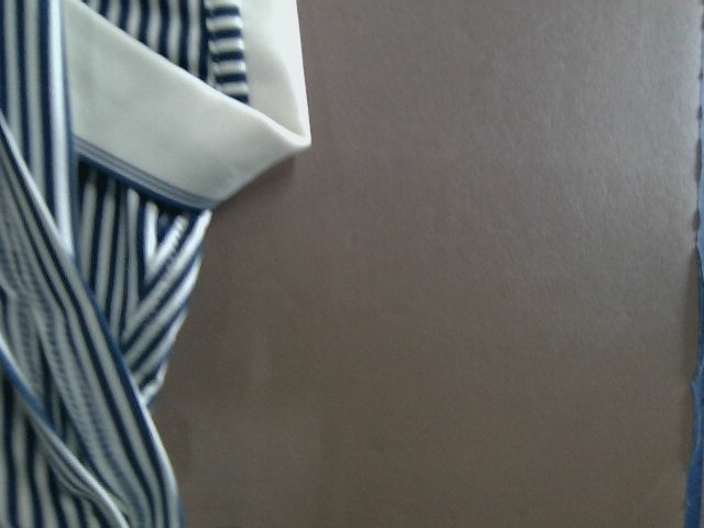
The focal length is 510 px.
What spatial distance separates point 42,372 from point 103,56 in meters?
0.099

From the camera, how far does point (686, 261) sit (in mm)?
239

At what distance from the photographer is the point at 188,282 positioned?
0.166 meters

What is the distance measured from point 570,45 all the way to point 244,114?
14.5 centimetres

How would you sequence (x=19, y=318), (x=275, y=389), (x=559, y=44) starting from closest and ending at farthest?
(x=19, y=318) → (x=275, y=389) → (x=559, y=44)

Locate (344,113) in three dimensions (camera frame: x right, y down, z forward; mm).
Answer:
(-3, -55, 188)

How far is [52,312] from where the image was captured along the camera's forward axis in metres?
0.153

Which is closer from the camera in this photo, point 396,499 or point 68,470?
point 68,470

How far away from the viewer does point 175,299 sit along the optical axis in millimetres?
165

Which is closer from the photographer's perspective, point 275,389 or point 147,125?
point 147,125

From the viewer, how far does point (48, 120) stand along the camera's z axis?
0.152m

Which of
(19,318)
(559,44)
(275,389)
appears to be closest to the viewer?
(19,318)

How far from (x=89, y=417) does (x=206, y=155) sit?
0.089 meters

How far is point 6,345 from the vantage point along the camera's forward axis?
0.152 metres

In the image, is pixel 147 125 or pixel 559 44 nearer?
pixel 147 125

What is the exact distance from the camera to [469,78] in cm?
20.2

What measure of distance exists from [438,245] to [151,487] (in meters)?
0.132

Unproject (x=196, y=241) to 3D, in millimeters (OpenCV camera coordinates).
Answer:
(-52, -7, 167)

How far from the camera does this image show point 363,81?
19.0 cm

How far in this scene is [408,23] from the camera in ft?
0.637

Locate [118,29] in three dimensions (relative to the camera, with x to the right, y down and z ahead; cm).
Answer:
(-7.3, -7.3, 15.9)

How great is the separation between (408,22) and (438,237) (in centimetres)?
8.3

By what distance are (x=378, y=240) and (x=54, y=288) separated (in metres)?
0.109
